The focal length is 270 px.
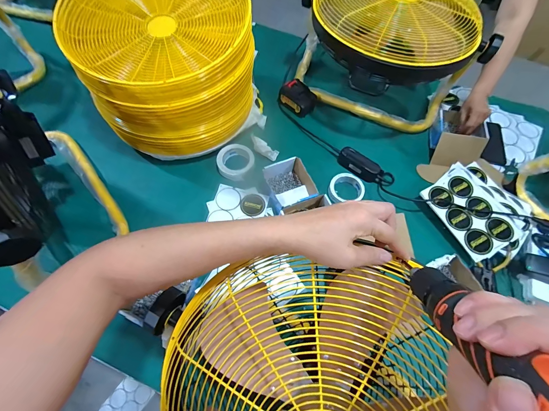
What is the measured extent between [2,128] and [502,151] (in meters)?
1.27

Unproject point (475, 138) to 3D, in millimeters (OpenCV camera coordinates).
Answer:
(572, -193, 757)

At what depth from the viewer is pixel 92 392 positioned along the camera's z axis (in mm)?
1094

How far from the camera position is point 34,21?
1016 millimetres

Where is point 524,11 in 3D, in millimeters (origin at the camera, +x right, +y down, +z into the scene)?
(654, -506, 693)

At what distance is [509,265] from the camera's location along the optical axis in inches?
26.63

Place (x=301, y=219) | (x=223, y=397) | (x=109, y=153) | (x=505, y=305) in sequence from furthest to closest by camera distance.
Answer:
(x=109, y=153), (x=223, y=397), (x=301, y=219), (x=505, y=305)

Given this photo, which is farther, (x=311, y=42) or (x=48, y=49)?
(x=48, y=49)

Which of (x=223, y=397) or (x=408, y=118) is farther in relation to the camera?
(x=408, y=118)

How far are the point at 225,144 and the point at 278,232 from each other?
59.5 cm

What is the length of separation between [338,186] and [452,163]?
13.52 inches

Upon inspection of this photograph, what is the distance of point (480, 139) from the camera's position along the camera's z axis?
2.491 ft

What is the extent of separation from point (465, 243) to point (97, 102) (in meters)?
1.00

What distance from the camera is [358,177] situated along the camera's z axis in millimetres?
768

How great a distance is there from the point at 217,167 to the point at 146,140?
0.660 feet

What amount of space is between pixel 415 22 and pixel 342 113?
0.31m

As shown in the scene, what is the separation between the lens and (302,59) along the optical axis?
3.061ft

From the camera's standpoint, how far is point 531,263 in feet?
2.19

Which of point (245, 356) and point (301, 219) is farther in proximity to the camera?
point (245, 356)

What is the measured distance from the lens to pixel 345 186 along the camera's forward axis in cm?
77.5

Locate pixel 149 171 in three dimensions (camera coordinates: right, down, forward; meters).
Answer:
(-0.373, -0.102, 0.792)

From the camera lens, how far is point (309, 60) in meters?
0.94

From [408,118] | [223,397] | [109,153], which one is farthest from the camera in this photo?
[408,118]
